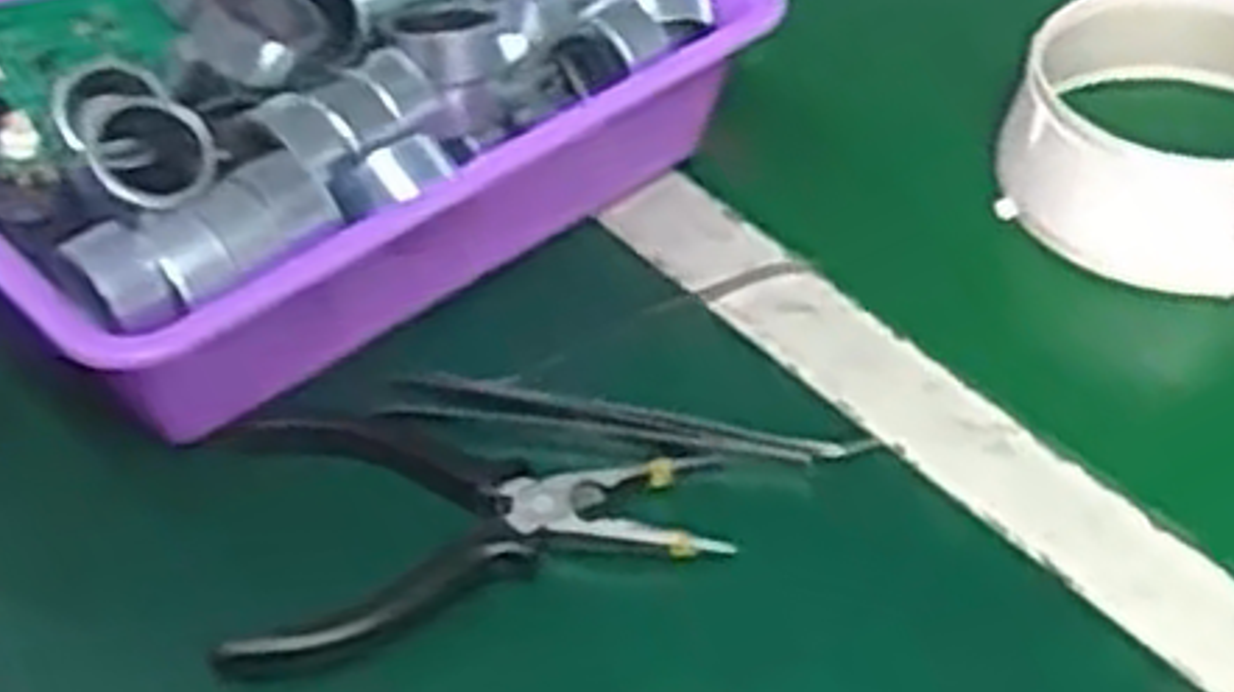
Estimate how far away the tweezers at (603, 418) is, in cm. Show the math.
Edge pixels: (395, 390), (867, 453)
Real span across the line of sight ≈ 14.5 cm
Span in the image = √((867 − 395)² + (453 − 390)²) = 476 px
Focal length ≈ 1960 px
Depth = focal length × real span / span in the image = 1960 × 14.5 / 476 = 59.7 cm
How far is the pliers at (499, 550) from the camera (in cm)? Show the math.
Edge pixels: (210, 656), (719, 460)
Real span across the line of sight ≈ 16.0 cm
Span in the image = √((719 − 210)² + (656 − 460)²) = 545 px
Depth = focal length × real span / span in the image = 1960 × 16.0 / 545 = 57.5 cm
